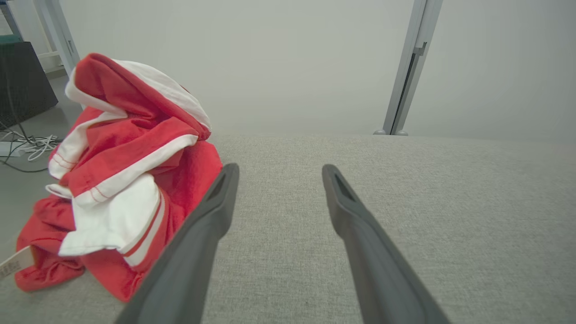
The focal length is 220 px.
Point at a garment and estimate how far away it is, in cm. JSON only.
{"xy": [126, 171], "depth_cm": 17.2}
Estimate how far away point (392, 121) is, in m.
0.694
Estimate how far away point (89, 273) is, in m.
0.189
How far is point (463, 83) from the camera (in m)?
0.612
